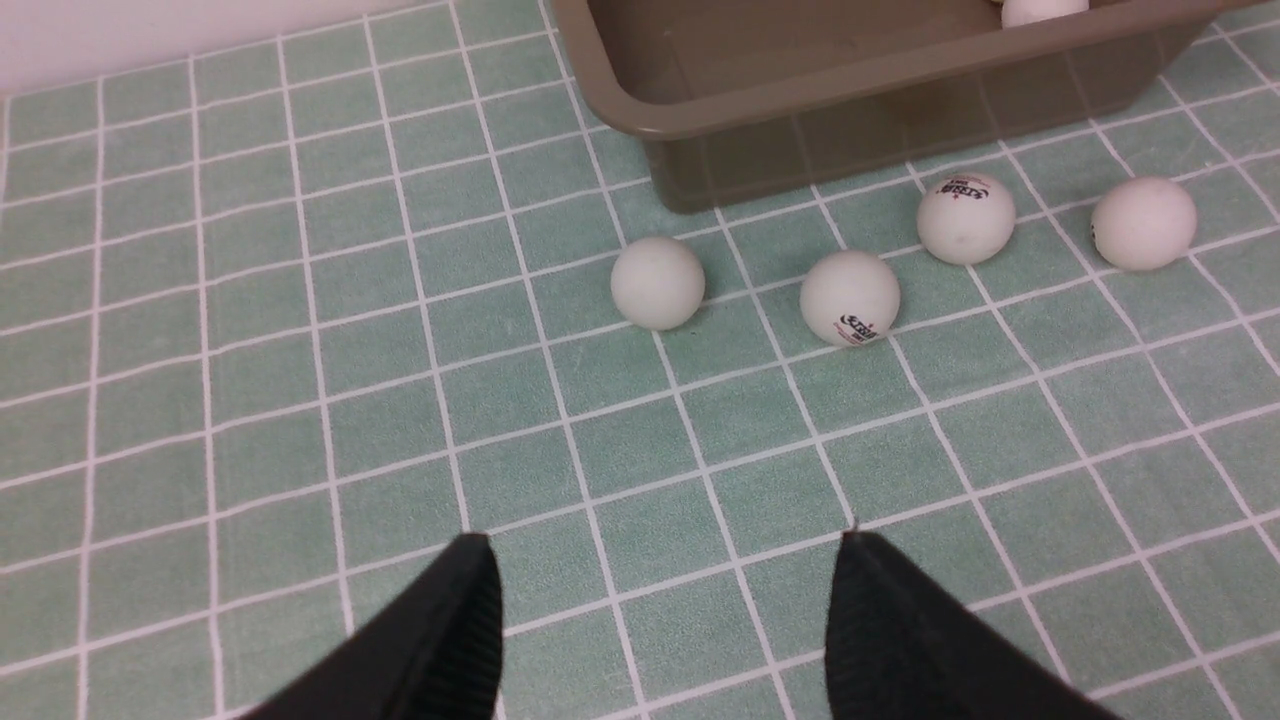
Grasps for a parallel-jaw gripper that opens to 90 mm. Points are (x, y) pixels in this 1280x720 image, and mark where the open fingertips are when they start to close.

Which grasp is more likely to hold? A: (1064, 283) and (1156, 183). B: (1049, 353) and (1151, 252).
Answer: A

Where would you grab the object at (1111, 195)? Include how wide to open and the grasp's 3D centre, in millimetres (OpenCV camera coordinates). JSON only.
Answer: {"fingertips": [[1065, 210], [1200, 276]], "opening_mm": 62, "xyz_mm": [214, -57, 400]}

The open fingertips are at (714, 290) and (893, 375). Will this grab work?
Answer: No

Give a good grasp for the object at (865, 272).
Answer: [[773, 303], [916, 339]]

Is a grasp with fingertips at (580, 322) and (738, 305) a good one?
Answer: Yes

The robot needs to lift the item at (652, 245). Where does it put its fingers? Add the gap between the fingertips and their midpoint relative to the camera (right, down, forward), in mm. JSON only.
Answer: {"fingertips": [[600, 290], [718, 308]], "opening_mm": 52, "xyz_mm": [6, -32, 393]}

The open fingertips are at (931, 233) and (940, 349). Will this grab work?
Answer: No

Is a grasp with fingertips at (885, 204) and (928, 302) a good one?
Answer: No

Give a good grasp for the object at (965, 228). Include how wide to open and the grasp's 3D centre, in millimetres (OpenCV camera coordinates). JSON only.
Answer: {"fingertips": [[875, 220], [1042, 256]], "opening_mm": 73, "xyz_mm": [139, -59, 401]}

